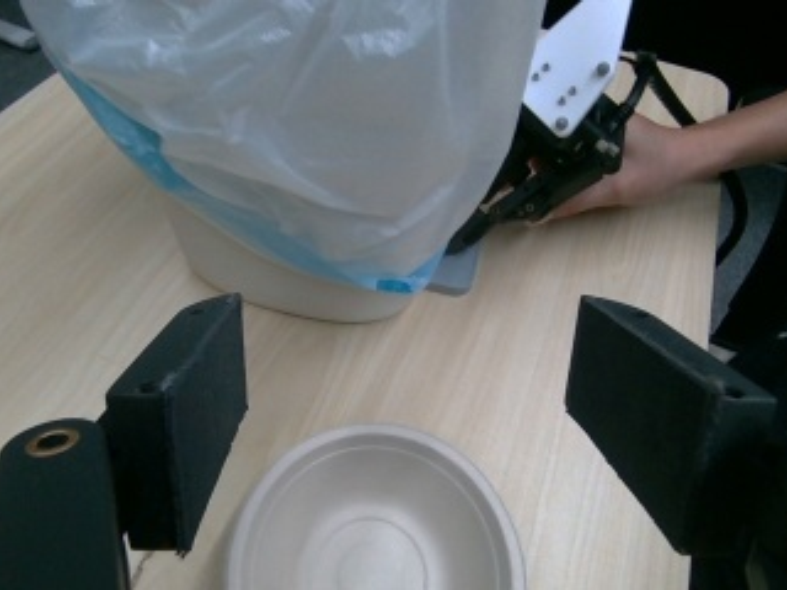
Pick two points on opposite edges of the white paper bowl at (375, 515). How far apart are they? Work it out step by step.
Actual size ~ 12.2 cm
Edges: (244, 507), (502, 507)
Size in pixels = 502 - 244 = 258 px
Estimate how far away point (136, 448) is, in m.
0.069
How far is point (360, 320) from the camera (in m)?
0.356
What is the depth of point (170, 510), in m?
0.071
